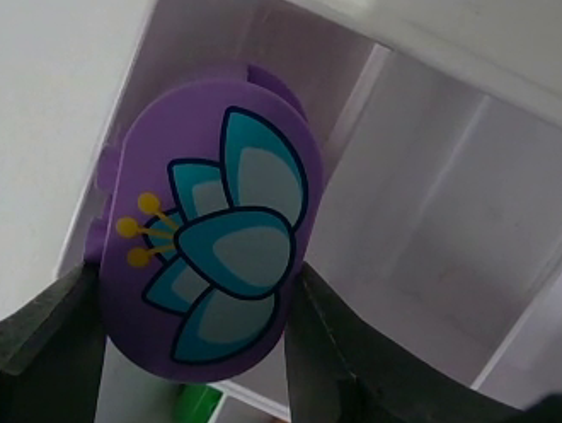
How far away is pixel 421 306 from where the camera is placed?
26.5 cm

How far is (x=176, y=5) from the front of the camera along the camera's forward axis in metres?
0.145

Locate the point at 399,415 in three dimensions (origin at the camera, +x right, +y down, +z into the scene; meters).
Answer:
(0.012, 0.021, 0.070)

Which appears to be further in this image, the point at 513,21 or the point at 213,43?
the point at 513,21

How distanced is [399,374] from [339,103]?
0.604 ft

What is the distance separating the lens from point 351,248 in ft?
0.888

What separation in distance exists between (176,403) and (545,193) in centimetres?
16.5

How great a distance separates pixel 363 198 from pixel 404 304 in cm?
4.4

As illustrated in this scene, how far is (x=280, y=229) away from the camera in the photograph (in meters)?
0.125

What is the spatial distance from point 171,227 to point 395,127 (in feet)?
0.492

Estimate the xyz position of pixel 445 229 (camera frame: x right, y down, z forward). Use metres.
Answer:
(0.061, 0.006, 0.255)

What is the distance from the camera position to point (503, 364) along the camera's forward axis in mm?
251

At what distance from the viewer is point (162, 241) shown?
125mm

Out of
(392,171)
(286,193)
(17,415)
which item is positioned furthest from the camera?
(392,171)

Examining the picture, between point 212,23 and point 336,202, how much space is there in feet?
0.425

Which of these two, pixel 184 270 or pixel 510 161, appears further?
pixel 510 161

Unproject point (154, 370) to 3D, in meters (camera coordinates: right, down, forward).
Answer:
(-0.026, 0.033, 0.136)

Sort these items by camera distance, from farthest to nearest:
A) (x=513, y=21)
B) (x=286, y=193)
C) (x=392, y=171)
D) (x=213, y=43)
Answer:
(x=392, y=171), (x=513, y=21), (x=213, y=43), (x=286, y=193)

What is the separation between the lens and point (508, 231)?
24.5cm

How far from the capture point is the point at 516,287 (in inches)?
9.74

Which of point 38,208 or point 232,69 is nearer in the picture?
point 232,69

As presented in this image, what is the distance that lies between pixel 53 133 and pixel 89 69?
44mm

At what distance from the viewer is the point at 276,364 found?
18.6cm
